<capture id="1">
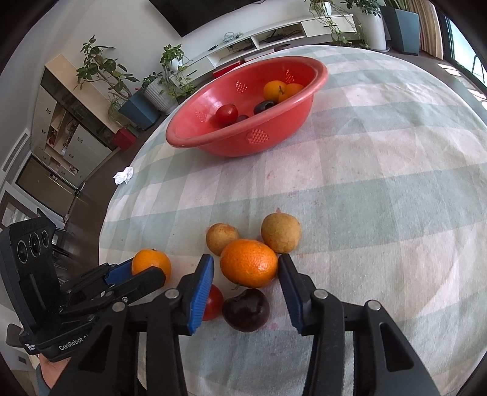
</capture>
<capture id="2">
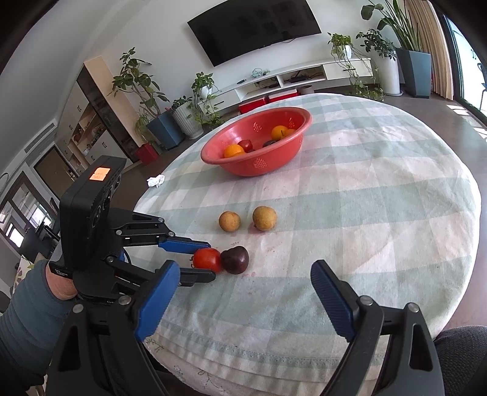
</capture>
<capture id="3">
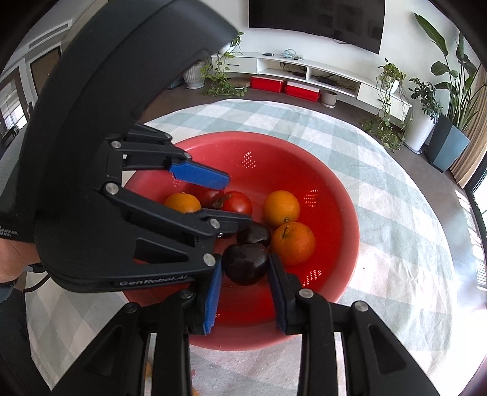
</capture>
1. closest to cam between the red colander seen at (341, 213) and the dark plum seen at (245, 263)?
the dark plum
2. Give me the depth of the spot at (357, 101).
approximately 147 cm
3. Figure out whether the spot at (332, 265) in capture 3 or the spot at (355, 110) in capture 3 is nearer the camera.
the spot at (332, 265) in capture 3
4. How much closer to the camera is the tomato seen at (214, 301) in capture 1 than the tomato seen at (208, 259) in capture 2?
7 cm
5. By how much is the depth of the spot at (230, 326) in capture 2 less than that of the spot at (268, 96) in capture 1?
6 cm
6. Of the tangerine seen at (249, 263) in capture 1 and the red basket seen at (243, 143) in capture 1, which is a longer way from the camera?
the red basket
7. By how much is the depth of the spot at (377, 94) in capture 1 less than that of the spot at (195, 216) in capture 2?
14 cm
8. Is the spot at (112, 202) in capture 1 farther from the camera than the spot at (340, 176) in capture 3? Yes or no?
yes
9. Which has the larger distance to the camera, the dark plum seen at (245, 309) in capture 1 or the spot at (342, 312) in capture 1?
the dark plum seen at (245, 309) in capture 1
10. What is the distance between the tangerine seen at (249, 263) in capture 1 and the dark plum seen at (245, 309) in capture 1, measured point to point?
approximately 3 cm
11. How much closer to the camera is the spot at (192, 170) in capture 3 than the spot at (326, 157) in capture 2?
11 cm
